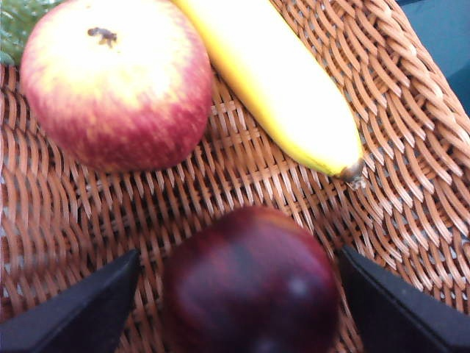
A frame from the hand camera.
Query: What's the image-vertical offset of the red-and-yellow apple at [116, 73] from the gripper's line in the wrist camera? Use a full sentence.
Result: In the tool frame, the up-or-down offset from the tool line to the red-and-yellow apple at [116, 73] is 6.4 cm up.
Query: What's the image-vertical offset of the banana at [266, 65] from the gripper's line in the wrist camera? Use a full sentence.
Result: In the tool frame, the up-or-down offset from the tool line to the banana at [266, 65] is 6.5 cm up.
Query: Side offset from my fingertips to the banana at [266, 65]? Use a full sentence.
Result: Compared with the fingertips, the banana at [266, 65] sits off to the side by 1.1 cm right.
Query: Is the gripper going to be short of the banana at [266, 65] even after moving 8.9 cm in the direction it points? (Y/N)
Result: N
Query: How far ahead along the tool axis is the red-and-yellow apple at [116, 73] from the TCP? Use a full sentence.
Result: Depth-wise, along the approach, the red-and-yellow apple at [116, 73] lies in front of the fingers by 0.9 cm.
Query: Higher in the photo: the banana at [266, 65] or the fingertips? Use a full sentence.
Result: The banana at [266, 65] is higher in the photo.
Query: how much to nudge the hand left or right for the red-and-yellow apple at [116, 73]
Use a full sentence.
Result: To line the gripper up with the red-and-yellow apple at [116, 73], it needs to move 4.1 cm left.
